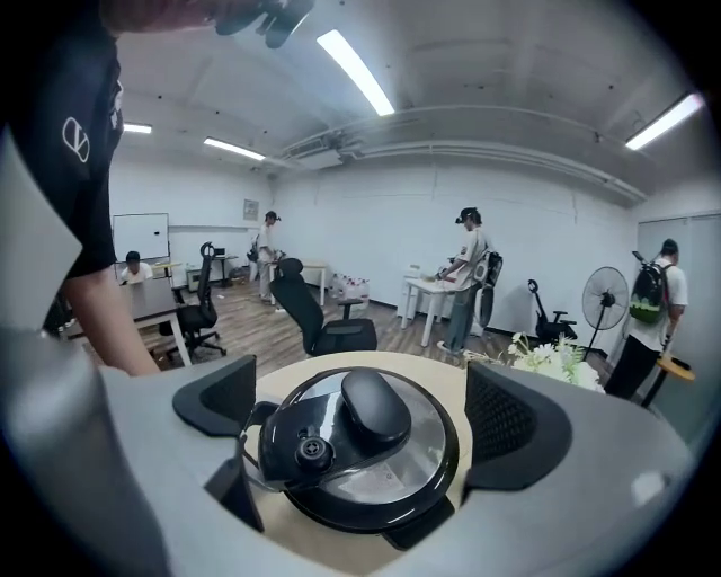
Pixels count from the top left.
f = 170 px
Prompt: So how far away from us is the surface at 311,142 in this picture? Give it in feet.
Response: 8.4 feet

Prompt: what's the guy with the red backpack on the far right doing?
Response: The backpack on the far right is black and green, not red, and he's standing by a yellow-topped stool.

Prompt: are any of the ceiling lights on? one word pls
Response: Yes

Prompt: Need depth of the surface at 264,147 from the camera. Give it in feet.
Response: 10.2 feet

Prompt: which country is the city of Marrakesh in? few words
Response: Morocco

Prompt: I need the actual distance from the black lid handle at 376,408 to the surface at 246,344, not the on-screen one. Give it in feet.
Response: 7.2 feet

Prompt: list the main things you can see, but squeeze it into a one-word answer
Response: Office

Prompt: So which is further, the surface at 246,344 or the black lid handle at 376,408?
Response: the surface at 246,344

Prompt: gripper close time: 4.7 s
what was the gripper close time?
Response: 4.7 s

